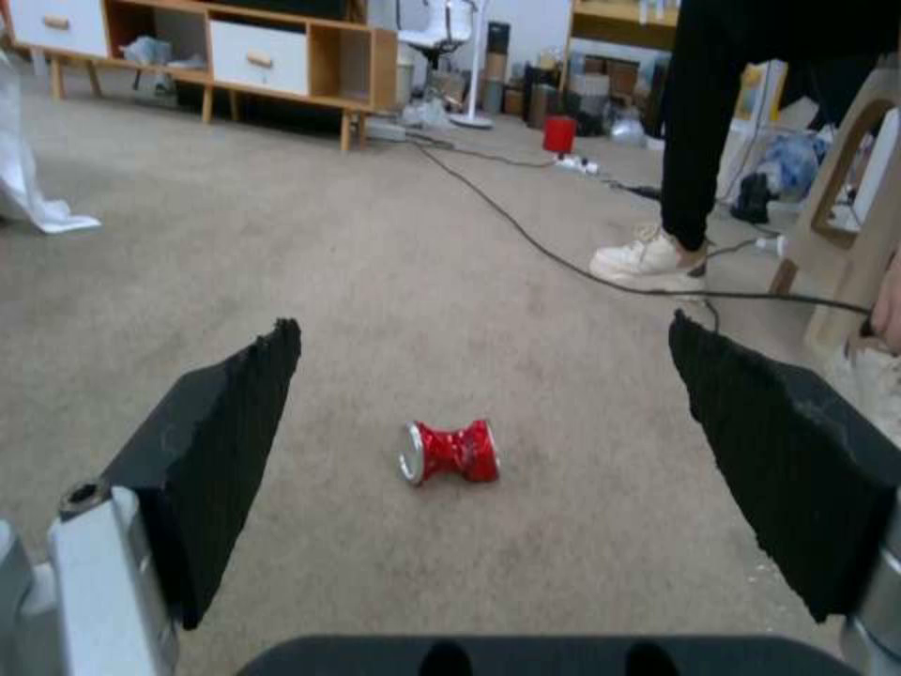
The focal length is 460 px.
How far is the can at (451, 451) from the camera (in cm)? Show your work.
Real size ≈ 11.3 cm
Endpoints: (400, 453), (496, 451)
Apparent size = √((496 - 400)² + (453 - 451)²) = 96 px
Depth = focal length × real size / apparent size = 460 × 11.3 / 96 = 54.1 cm
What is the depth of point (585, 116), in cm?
370.9
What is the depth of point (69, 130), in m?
1.725
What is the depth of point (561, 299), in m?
1.008
